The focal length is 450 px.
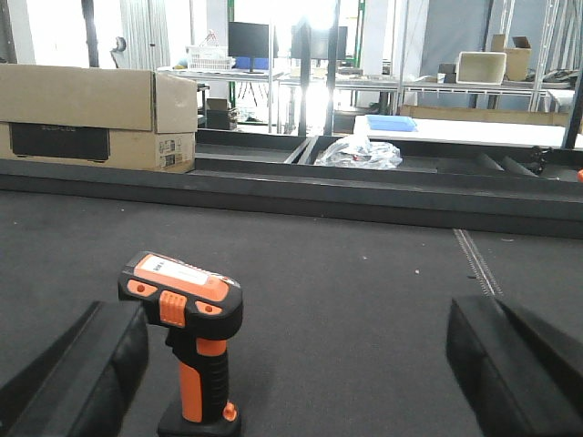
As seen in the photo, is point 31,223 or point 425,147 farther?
point 425,147

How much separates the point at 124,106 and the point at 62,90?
0.145 metres

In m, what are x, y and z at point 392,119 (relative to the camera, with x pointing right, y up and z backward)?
(0.536, 0.442, -2.379)

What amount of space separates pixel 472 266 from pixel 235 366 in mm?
464

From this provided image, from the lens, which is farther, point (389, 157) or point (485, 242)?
point (389, 157)

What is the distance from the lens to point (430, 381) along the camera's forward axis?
52.0 centimetres

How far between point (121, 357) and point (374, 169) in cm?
113.9

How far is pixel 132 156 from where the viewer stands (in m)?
1.046

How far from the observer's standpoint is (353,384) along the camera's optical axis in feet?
1.671

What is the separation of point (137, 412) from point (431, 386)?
318 millimetres

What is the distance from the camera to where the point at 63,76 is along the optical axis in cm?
101.1

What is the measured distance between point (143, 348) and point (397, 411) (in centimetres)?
43.6

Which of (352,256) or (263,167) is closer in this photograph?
(352,256)

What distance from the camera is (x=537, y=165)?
69.16 inches

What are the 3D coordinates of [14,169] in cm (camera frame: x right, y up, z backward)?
(-64.7, 8.0, -107.1)

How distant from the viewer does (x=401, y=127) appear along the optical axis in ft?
7.387

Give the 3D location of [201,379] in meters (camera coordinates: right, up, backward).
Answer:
(-0.077, -0.154, -0.398)

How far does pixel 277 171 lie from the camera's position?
1.247m

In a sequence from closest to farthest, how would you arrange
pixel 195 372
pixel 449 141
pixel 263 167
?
pixel 195 372
pixel 263 167
pixel 449 141

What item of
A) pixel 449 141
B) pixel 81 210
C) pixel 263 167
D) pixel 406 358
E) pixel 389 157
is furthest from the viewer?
pixel 449 141

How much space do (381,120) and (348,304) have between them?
182.1cm

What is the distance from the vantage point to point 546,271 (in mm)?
777

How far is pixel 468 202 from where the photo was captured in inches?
36.32
